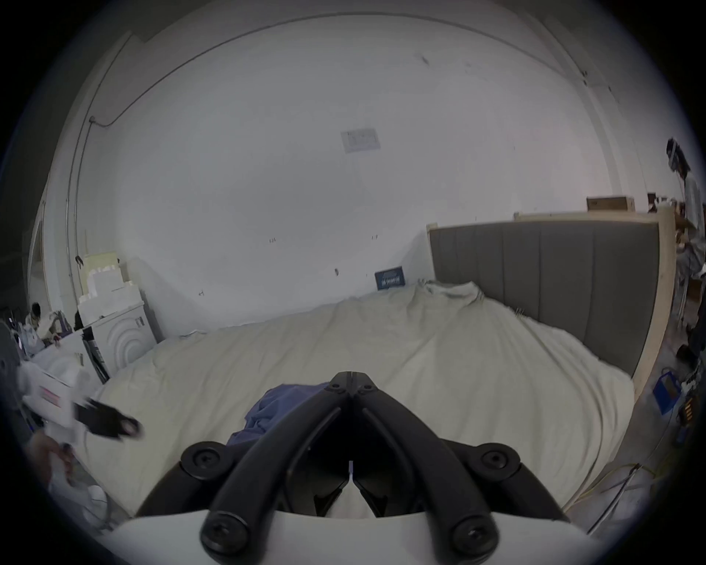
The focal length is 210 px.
Operator: At what distance from the camera does the spot at (x=246, y=297) appear? I need it in millimetres.
Robot: Roughly 1242 millimeters
Operator: Out of the spot at (x=381, y=417) and the spot at (x=291, y=207), which one is the farther away?
Robot: The spot at (x=291, y=207)
Operator: Give the depth of the spot at (x=282, y=139) relative to the camera. I need it in millimetres.
Robot: Roughly 1078 millimeters
Operator: From this vantage point, how far off is the spot at (x=235, y=150)? I need it in millimetres.
Robot: Roughly 1059 millimeters
Operator: Can you tell how far the spot at (x=220, y=134) is from the camera? I need it in millimetres.
Robot: Roughly 1015 millimeters
Operator: Give me the range from the camera to the spot at (x=284, y=290). I need it in millimetres.
Robot: Roughly 1254 millimeters
